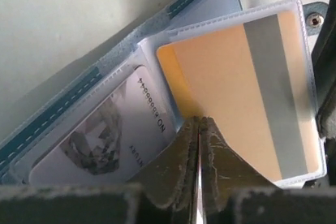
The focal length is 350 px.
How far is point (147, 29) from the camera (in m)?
0.132
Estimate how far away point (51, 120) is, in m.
0.098
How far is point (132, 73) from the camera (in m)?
0.121
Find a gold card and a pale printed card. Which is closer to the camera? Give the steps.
Gold card: at (238, 93), depth ≈ 13.6 cm
Pale printed card: at (101, 135), depth ≈ 11.0 cm
Compare the depths: 11.0 < 13.6
Closer: pale printed card
